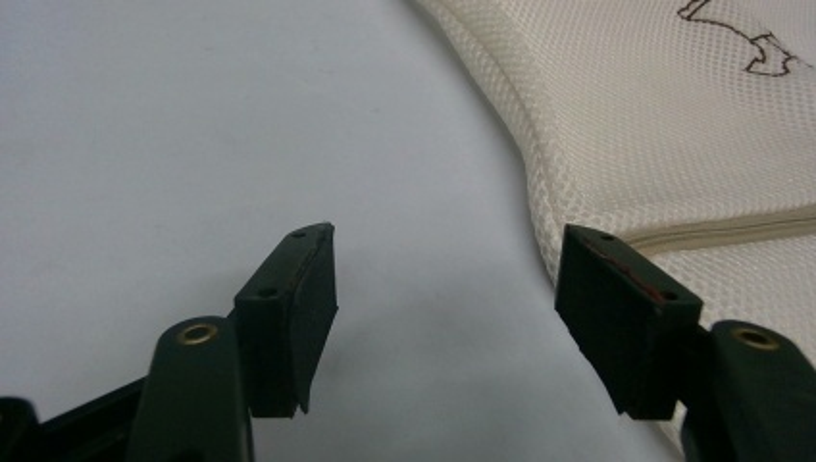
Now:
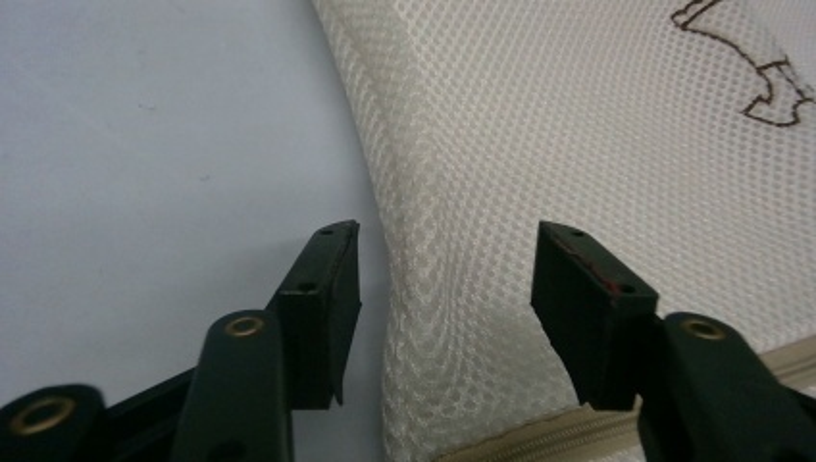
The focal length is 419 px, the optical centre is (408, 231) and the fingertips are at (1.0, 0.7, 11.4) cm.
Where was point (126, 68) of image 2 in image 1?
[306, 49]
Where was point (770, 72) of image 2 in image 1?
[760, 41]
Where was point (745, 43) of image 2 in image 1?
[737, 24]
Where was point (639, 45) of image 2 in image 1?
[657, 31]
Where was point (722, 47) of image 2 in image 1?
[720, 28]
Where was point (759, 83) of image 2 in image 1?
[753, 49]
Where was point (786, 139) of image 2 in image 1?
[782, 83]
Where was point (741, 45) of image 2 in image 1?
[735, 25]
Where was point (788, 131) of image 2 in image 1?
[782, 79]
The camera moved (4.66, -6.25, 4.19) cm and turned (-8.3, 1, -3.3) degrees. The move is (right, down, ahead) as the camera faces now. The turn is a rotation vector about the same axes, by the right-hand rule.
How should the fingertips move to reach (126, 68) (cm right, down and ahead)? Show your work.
In image 1: (306, 49)
Lens distortion: small
Without the rotation = (306, 49) rotated by (8.3, -1, 3.3) degrees = (303, -36)
Shift in x = 303 - 126 = 177 px
Pixels from centre = 303 - 408 = -105 px
Depth = (focal length * move right - pixels from centre * move ahead) / shift = (419 * 4.66 - (-105) * 4.19) / 177 = (1952.54 - (-439.95)) / 177 = 2392.49 / 177 = 13.5 cm
Right of the camera = (x - centre x) * depth / focal length = (126 - 408) * 13.5 / 419 = -9.1 cm
Down from the camera = (y - centre y) * depth / focal length = (68 - 231) * 13.5 / 419 = -5.3 cm
Offset = (right, down, depth) - fingertips = (-9.1, -5.3, 13.5) - (1.0, 0.7, 11.4) = (-10.1, -6.0, 2.1) cm
Would the fingertips close on that exact spot? no
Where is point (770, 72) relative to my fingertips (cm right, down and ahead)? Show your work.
In image 1: (760, 41)
Lens distortion: small
Without the rotation = (760, 41) rotated by (8.3, -1, 3.3) degrees = (787, -12)
Shift in y = -12 - 72 = -84 px
Pixels from centre = -12 - 231 = -243 px
Depth = (focal length * move down - pixels from centre * move ahead) / shift = (419 * (-6.25) - (-243) * 4.19) / (-84) = (-2618.75 - (-1018.17)) / (-84) = -1600.58 / (-84) = 19.1 cm
Right of the camera: about 16.7 cm
Down from the camera: about -7.3 cm
Offset = (right, down, depth) - fingertips = (16.7, -7.3, 19.1) - (1.0, 0.7, 11.4) = (15.7, -8.0, 7.7) cm
Would the fingertips close on that exact spot? no
